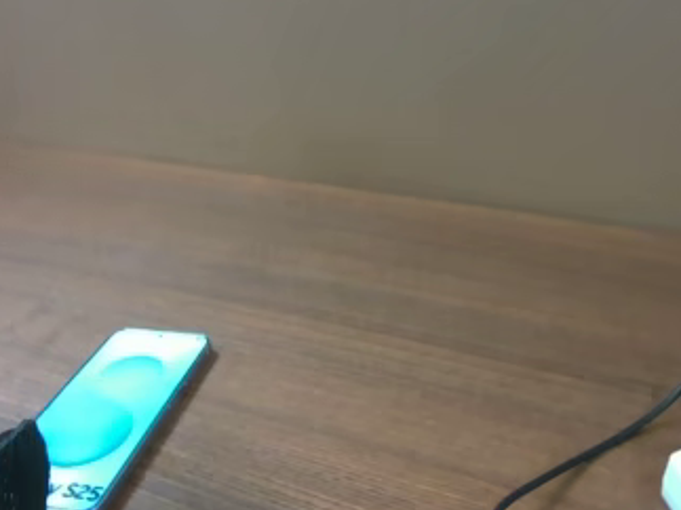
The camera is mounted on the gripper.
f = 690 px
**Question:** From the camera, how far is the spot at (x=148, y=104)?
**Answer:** 29.2 inches.

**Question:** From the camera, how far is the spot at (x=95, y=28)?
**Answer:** 28.6 inches.

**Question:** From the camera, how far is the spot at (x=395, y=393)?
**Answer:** 15.9 inches.

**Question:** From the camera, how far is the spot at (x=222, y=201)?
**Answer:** 26.1 inches.

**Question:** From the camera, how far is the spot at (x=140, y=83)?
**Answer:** 29.0 inches.

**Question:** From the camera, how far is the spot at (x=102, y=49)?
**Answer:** 28.9 inches.

